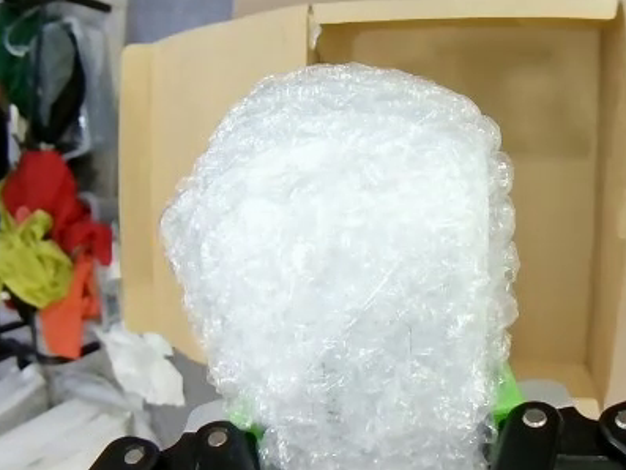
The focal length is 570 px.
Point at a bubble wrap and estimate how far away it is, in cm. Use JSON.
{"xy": [338, 229], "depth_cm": 9.6}
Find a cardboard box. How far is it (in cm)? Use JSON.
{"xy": [541, 60], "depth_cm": 38.0}
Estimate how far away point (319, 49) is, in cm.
34.6
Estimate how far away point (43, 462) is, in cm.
123.0
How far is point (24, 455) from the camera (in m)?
1.235
